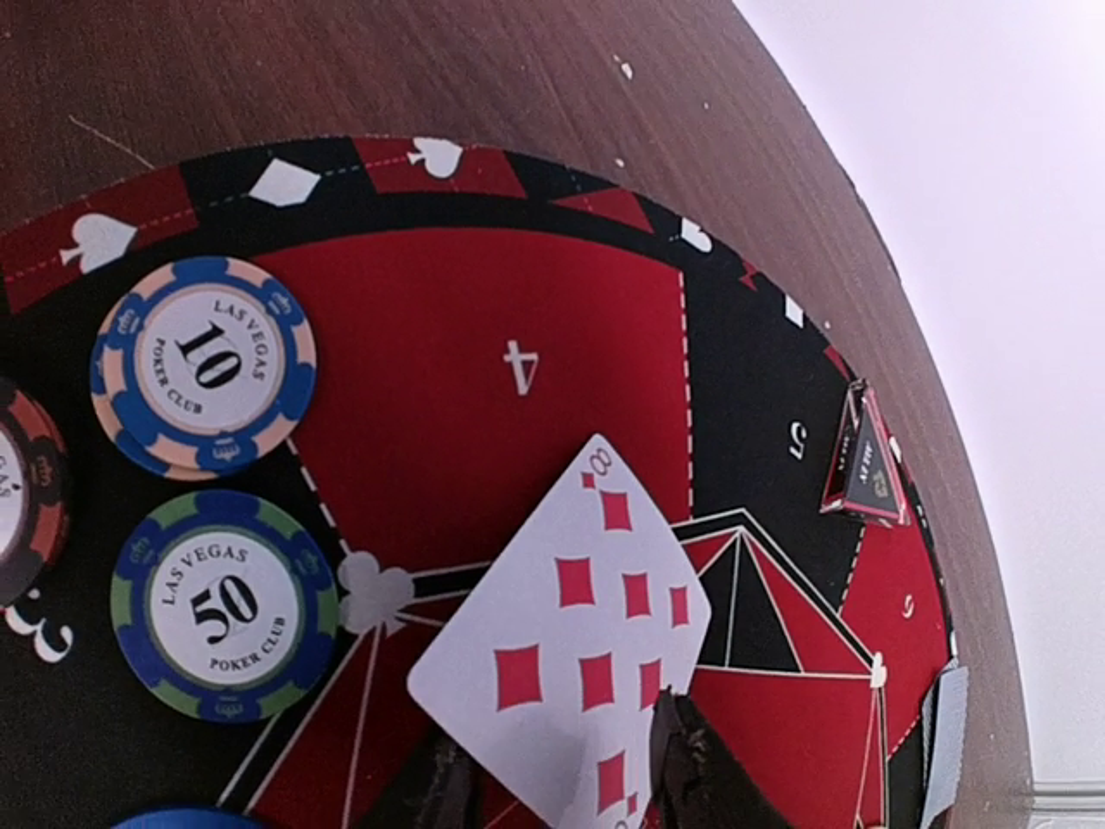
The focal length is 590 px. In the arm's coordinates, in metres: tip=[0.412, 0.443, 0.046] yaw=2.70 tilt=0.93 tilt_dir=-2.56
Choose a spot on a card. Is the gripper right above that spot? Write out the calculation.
Card: at (584, 620)
Spot straight below the gripper: (552, 718)
Error right in the picture ≈ 0.010 m
Error up in the picture ≈ 0.018 m
Picture right, in the arm's axes = (cos(yaw), sin(yaw)) = (cos(2.70), sin(2.70)) = (-0.904, 0.427)
Picture up, in the arm's axes = (-sin(yaw), cos(yaw)) = (-0.427, -0.904)
Move = error right × picture right + error up × picture up = 0.010 × (-0.904, 0.427) + 0.018 × (-0.427, -0.904) = (-0.017, -0.012) m
Target = tip + move = (0.412, 0.443) + (-0.017, -0.012) = (0.395, 0.431) m
Distance to move = √((-0.017)² + (-0.012)²) = 0.021 m
Lined up (within 0.02 m)? 0.021 ≥ 0.02, so no
